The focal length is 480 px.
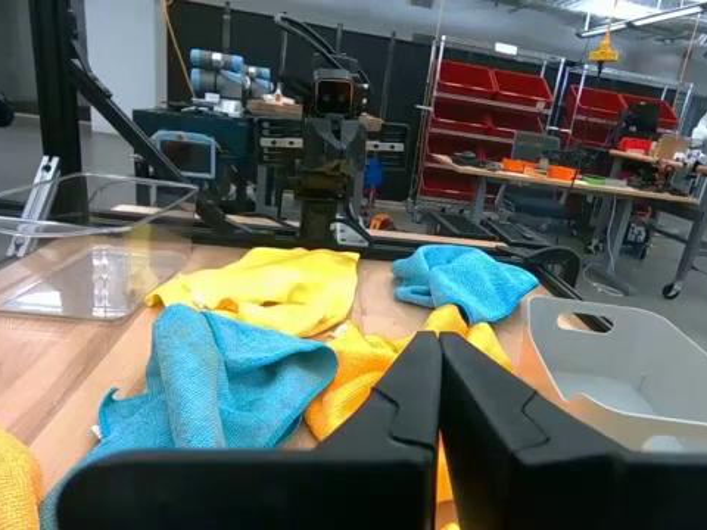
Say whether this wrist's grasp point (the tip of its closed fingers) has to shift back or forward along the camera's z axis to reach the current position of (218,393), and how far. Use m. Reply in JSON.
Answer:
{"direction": "forward", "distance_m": 0.213}

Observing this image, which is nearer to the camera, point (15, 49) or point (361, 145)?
point (361, 145)

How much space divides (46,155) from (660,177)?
3.730 meters

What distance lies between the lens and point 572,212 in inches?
150.14

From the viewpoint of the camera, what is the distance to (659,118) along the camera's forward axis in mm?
3750

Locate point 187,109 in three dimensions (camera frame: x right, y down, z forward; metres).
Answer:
(-0.885, -0.837, 2.662)

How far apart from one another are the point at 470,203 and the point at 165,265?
3215 millimetres

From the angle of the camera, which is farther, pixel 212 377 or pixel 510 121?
pixel 510 121

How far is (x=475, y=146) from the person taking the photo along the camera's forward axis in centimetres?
371.4

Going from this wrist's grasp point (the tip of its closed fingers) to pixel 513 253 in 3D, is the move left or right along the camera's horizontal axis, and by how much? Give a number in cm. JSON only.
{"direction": "right", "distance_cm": 25.5}

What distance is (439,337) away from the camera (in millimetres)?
101

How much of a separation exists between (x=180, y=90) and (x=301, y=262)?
3.967 m

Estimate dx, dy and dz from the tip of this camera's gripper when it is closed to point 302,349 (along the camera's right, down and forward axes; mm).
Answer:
(-60, 48, 277)

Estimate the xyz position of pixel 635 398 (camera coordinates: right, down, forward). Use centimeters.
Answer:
(27.4, 13.0, 43.9)

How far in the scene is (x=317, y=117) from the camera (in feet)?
1.876

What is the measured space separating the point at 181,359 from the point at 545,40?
15.836 ft

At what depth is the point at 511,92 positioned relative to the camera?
3.668m

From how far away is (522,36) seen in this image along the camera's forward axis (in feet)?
13.812

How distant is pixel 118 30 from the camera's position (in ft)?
13.549

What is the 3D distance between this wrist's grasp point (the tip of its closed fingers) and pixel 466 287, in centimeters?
49.4

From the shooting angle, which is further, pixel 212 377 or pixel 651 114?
pixel 651 114

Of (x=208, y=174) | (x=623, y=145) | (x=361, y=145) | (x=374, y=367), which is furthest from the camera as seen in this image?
(x=623, y=145)

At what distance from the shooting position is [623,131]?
3.790m

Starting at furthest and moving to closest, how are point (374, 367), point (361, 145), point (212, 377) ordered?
1. point (361, 145)
2. point (374, 367)
3. point (212, 377)

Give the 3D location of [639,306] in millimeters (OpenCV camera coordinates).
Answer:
(1883, 276, 2975)

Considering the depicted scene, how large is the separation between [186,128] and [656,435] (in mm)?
2698

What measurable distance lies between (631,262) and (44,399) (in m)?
4.343
